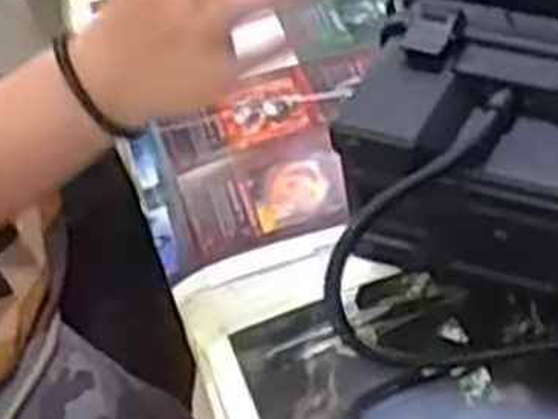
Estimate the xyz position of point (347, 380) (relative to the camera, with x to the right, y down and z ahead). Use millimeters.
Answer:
(31, 77, 490)

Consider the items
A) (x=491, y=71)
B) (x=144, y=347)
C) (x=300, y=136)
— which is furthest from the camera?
(x=144, y=347)

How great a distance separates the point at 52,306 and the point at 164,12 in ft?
1.165

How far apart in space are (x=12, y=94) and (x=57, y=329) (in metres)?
0.274

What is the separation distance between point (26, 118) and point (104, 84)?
52 millimetres

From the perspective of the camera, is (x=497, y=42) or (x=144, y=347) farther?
(x=144, y=347)

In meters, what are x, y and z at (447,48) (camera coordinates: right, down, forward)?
(0.076, -0.073, 0.488)

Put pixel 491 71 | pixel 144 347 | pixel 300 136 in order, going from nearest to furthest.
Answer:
pixel 491 71 → pixel 300 136 → pixel 144 347

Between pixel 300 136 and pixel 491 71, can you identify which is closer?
pixel 491 71

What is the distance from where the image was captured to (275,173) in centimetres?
59.5

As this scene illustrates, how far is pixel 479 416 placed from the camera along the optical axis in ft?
1.533

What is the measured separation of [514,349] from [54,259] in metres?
0.437

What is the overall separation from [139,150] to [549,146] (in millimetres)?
255

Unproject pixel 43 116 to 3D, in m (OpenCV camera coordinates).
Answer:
(-0.111, -0.044, 0.547)

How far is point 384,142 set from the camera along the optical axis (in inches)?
18.49

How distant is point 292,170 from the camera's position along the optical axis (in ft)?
1.950

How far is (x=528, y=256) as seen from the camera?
1.541ft

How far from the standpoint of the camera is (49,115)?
547mm

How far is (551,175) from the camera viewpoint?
451 mm

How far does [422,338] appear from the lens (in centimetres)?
50.1

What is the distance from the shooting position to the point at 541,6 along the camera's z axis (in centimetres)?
50.8

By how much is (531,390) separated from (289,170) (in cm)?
19.0
